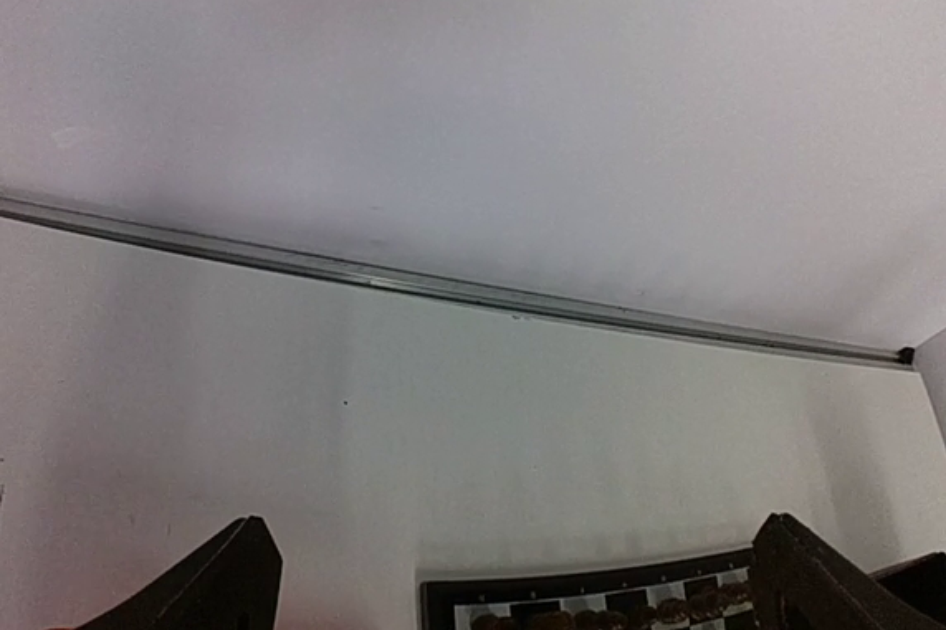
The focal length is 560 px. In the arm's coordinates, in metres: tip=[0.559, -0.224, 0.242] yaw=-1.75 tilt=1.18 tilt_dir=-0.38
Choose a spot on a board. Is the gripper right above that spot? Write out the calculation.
Board: pixel (453, 602)
Where the gripper would land: (325, 614)
Offset right in the image ~ 0.067 m
Offset up in the image ~ 0.014 m
Image right, in the arm's axes = (cos(yaw), sin(yaw)) = (cos(-1.75), sin(-1.75)) = (-0.178, -0.984)
Image up, in the arm's axes = (-sin(yaw), cos(yaw)) = (0.984, -0.178)
Move = offset right * image right + offset up * image up = 0.067 * (-0.178, -0.984) + 0.014 * (0.984, -0.178) = (0.002, -0.068) m
Goal = tip + move = (0.559, -0.224) + (0.002, -0.068) = (0.561, -0.292) m
Distance to move = sqrt(0.002**2 + (-0.068)**2) = 0.068 m
Lined up (within 0.02 m)? 0.068 >= 0.02, so no
